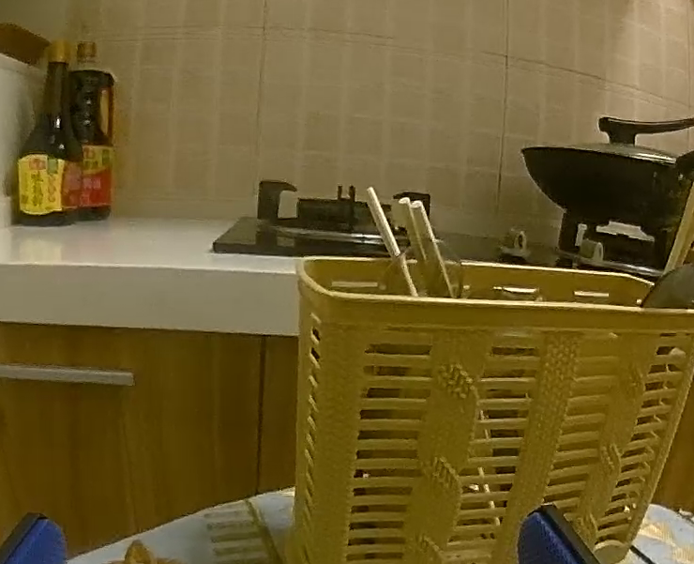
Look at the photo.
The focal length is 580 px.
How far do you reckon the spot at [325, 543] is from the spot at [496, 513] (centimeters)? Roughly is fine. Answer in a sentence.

Measured point to point, the spot at [325, 543] and the spot at [496, 513] are 7 cm apart.

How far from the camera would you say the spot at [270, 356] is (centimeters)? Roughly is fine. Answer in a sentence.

The range from the camera to the spot at [270, 356] is 46 cm.

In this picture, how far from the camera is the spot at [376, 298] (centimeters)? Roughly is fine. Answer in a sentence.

Relative to the camera, the spot at [376, 298] sits at a depth of 20 cm.

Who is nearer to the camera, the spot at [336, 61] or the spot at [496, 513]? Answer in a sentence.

From the camera's viewpoint, the closer of the spot at [336, 61] and the spot at [496, 513] is the spot at [496, 513].

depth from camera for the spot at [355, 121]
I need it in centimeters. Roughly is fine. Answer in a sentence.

The depth at the spot at [355, 121] is 102 cm.

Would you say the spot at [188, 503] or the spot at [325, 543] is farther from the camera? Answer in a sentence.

Of the spot at [188, 503] and the spot at [325, 543], the more remote from the camera is the spot at [188, 503].

